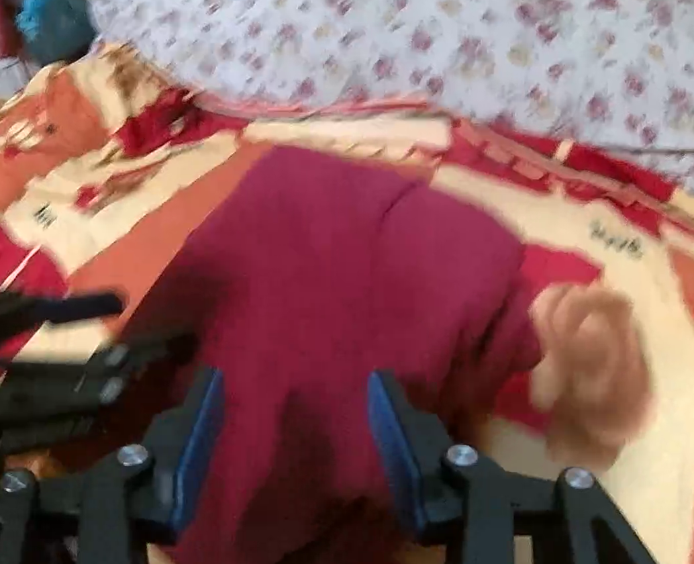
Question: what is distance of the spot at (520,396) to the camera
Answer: 200 millimeters from the camera.

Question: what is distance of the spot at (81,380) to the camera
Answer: 120 millimeters from the camera.

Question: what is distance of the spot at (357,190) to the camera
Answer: 220 millimeters from the camera.

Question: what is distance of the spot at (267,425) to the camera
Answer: 152 millimeters from the camera.

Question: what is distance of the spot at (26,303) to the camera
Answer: 163 millimeters from the camera.

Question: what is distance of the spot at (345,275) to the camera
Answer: 190 millimeters from the camera.

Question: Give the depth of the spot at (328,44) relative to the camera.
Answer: 460 millimeters.

